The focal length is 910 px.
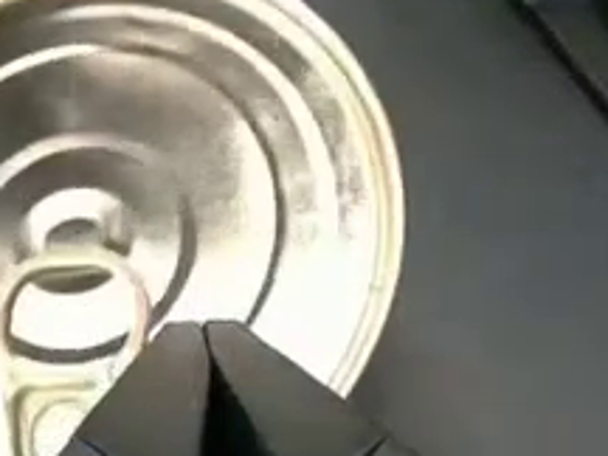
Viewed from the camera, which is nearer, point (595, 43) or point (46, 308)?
point (46, 308)

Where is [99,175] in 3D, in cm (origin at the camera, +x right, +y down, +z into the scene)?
(-2.9, -0.7, 12.8)

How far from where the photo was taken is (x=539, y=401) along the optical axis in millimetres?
153

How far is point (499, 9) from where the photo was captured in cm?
18.0

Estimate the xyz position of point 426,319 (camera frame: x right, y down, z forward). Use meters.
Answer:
(0.019, 0.015, 0.159)

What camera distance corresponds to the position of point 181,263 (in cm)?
12.6

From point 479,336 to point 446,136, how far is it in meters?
0.04

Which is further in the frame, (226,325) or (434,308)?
(434,308)

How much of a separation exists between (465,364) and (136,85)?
7.1 cm

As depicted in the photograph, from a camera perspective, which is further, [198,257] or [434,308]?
[434,308]

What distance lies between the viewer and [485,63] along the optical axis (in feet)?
0.58

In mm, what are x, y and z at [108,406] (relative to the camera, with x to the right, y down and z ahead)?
(-17, 16, 79)

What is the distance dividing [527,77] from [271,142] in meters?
0.07

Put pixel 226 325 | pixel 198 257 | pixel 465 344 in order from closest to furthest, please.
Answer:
pixel 226 325 → pixel 198 257 → pixel 465 344

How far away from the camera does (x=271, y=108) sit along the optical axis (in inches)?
4.92

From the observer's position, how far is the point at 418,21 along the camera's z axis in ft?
0.59

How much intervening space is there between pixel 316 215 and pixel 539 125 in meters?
0.06

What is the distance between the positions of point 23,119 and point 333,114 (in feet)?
0.14

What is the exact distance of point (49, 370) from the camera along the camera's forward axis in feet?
0.39

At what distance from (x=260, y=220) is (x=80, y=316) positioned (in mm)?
28

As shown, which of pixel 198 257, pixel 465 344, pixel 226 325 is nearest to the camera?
pixel 226 325

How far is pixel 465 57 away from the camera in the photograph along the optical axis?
0.18 metres

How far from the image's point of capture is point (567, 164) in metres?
0.17
